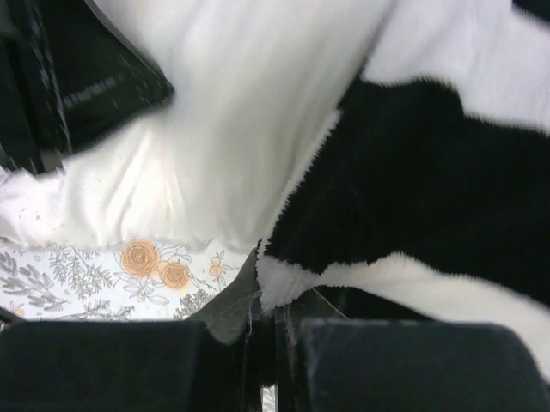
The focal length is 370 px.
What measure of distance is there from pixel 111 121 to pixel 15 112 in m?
0.06

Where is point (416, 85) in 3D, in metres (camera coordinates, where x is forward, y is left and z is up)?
(0.217, -0.082, 0.070)

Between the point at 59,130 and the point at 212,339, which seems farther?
the point at 59,130

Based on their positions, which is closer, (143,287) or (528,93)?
(528,93)

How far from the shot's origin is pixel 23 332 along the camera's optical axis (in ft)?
0.11

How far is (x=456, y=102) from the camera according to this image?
220mm

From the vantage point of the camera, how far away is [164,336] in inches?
1.29

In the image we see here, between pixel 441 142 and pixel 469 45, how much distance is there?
58mm

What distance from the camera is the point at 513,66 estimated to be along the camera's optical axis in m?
0.22

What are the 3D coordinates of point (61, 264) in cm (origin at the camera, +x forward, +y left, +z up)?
(38.1, 22.2, -6.1)

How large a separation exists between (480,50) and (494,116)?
0.130 feet

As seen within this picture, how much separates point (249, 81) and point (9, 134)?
5.05 inches

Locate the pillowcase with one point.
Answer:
[455, 197]

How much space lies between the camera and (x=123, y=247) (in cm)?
38.3

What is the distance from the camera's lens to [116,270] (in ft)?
1.26

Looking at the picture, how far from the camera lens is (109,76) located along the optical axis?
0.537 ft

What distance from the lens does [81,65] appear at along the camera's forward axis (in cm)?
15.1

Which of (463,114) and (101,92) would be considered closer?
(101,92)
